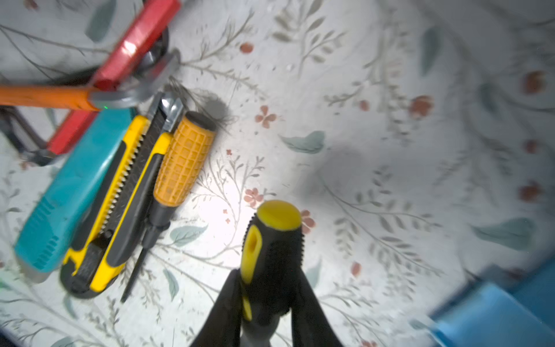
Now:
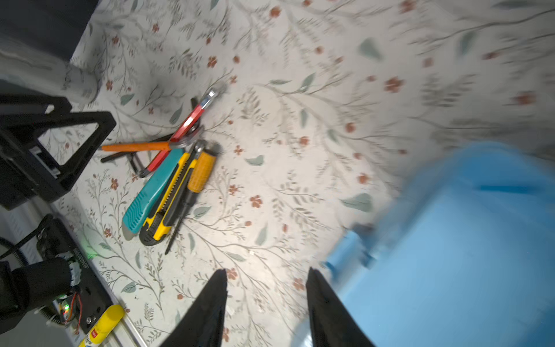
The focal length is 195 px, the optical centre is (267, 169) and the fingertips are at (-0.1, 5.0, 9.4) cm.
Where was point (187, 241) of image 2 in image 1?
[163, 282]
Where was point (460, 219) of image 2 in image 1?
out of view
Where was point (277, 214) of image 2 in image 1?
[343, 246]
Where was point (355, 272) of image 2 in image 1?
out of view
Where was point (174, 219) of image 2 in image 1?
[131, 251]
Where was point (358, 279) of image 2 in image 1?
out of view
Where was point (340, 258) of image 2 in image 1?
[464, 328]
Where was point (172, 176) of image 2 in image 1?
[113, 168]
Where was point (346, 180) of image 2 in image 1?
[494, 192]
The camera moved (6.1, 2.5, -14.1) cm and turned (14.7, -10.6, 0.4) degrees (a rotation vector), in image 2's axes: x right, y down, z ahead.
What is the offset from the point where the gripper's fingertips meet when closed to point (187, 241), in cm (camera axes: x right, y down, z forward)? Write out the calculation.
In image 1: (163, 282)
Lens distortion: small
Corrected for the turn = (163, 282) rotated by (-14.7, 10.6, -0.4) degrees = (191, 348)
Parallax in y = 348 − 241 = 107 px
Pixels from centre = 348 − 169 = 179 px
Depth = (focal length × move down − pixels from centre × move ahead) ÷ parallax = (195 × 2.5 − 179 × (-14.1)) ÷ 107 = (487.5 − (-2523.9)) ÷ 107 = 3011.4 ÷ 107 = 28.1 cm
Right of the camera ≈ -11.5 cm
Down from the camera ≈ 9.8 cm
From the fingertips = (right, down, depth) − fingertips = (-11.5, 9.8, 28.1) − (-0.1, 5.0, 9.4) = (-11.4, 4.8, 18.7) cm
Would the fingertips close on that exact spot? no
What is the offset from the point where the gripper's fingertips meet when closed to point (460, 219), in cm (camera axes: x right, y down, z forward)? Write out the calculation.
In image 1: out of view, so can't triangulate
Estimated depth ≈ 18.4 cm
Right of the camera ≈ 18.3 cm
Down from the camera ≈ 4.5 cm
From the fingertips = (right, down, depth) − fingertips = (18.3, 4.5, 18.4) − (-0.1, 5.0, 9.4) = (18.4, -0.5, 9.0) cm
Would the fingertips close on that exact spot? no
